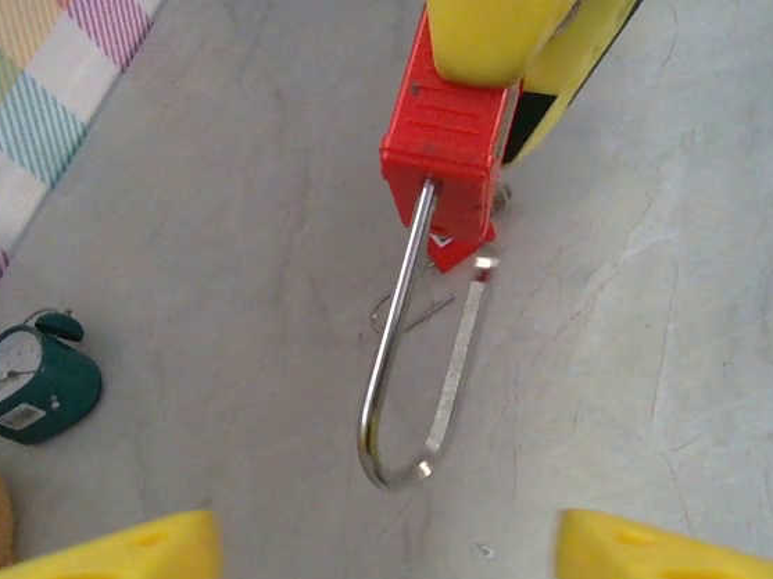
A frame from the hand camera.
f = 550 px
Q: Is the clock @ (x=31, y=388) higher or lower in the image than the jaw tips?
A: In the image, the clock @ (x=31, y=388) appears higher than the jaw tips.
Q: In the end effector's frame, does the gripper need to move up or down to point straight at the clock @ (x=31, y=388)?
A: You'd move down.
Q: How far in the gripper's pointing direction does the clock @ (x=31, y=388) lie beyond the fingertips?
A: Around 27 cm forward.
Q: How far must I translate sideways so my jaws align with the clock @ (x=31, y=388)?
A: Best guess: 25 cm to the left.
